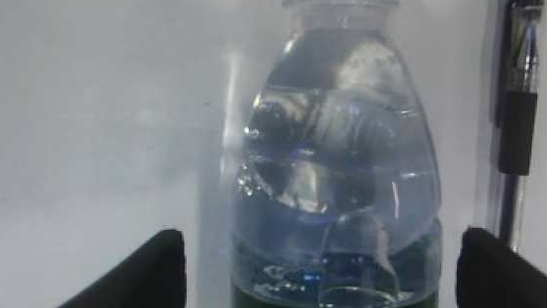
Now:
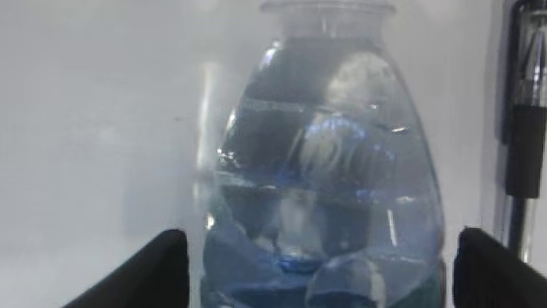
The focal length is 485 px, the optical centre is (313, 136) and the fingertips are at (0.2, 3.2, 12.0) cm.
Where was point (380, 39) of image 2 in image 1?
[385, 30]
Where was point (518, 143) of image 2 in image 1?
[510, 126]
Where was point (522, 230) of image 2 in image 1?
[514, 205]
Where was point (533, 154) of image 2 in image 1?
[524, 135]
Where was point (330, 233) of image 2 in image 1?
[341, 195]
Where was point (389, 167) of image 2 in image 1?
[391, 142]
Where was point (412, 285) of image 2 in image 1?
[412, 238]
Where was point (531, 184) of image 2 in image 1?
[522, 162]
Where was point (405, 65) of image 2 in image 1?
[408, 55]
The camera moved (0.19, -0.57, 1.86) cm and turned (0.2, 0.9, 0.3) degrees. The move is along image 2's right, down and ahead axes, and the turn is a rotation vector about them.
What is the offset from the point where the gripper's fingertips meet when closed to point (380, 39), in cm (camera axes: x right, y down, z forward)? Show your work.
In image 1: (385, 30)
Lens distortion: small
With the camera's turn undone = (385, 30) rotated by (-0.2, -0.9, -0.3) degrees = (377, 32)
Parallax in y = 32 - 39 = -7 px, too small to triangulate
Estimated depth ≈ 14.9 cm
Right of the camera = (x - centre x) * depth / focal length = (380 - 313) * 14.9 / 485 = 2.1 cm
Down from the camera = (y - centre y) * depth / focal length = (39 - 136) * 14.9 / 485 = -3.0 cm
From the fingertips = (right, down, depth) - fingertips = (2.1, -3.0, 14.9) - (0.2, 3.2, 12.0) = (1.9, -6.2, 2.9) cm
Is that point where the fingertips would close? no
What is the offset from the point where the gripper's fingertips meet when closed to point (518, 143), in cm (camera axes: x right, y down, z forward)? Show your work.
In image 1: (510, 126)
Lens distortion: small
With the camera's turn undone = (510, 126) rotated by (-0.2, -0.9, -0.3) degrees = (501, 127)
Parallax in x = 501 - 518 = -17 px
Pixels from centre = 501 - 313 = 188 px
Depth = (focal length * move right - pixels from centre * move ahead) / parallax = (485 * 0.19 - 188 * 1.86) / (-17) = (92.15 - 349.68) / (-17) = -257.53 / (-17) = 15.1 cm
Right of the camera = (x - centre x) * depth / focal length = (518 - 313) * 15.1 / 485 = 6.4 cm
Down from the camera = (y - centre y) * depth / focal length = (143 - 136) * 15.1 / 485 = 0.2 cm
From the fingertips = (right, down, depth) - fingertips = (6.4, 0.2, 15.1) - (0.2, 3.2, 12.0) = (6.2, -3.0, 3.1) cm
Is that point where the fingertips would close? no
